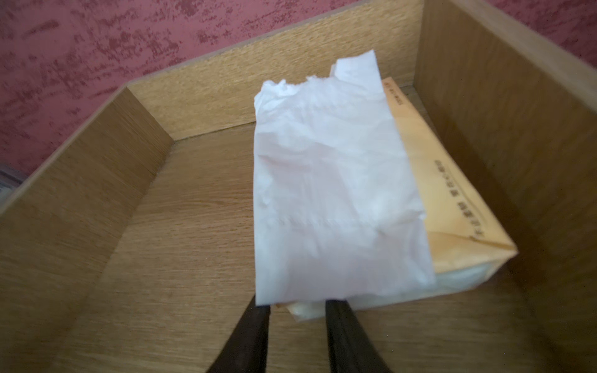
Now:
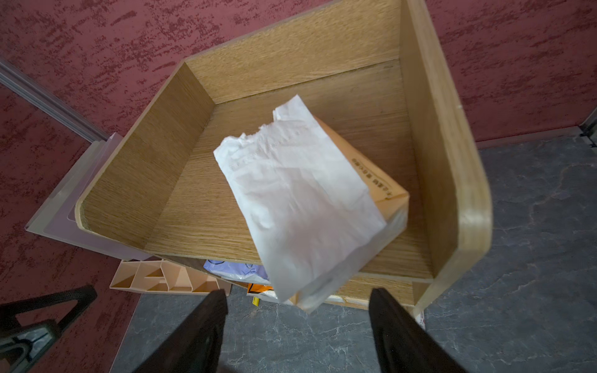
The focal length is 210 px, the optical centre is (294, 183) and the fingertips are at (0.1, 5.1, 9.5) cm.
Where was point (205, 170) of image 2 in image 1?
[154, 243]
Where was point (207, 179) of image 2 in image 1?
[155, 260]
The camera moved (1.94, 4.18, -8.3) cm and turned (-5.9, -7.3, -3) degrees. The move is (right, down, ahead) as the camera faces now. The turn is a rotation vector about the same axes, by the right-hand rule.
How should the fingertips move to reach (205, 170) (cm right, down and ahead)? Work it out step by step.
Match in image 1: (154, 243)
Lens distortion: small, but non-square pixels can throw off triangulation
Depth by eye ≈ 29.6 cm
Right of the camera = (x − centre x) × depth / focal length = (205 − 294) × 29.6 / 210 = -12.5 cm
Down from the camera = (y − centre y) × depth / focal length = (170 − 183) × 29.6 / 210 = -1.8 cm
From the fingertips = (right, down, depth) − fingertips = (-12.5, -1.8, 29.6) − (0.1, 5.1, 9.5) = (-12.6, -6.9, 20.1) cm
Would the fingertips close on that exact spot? no
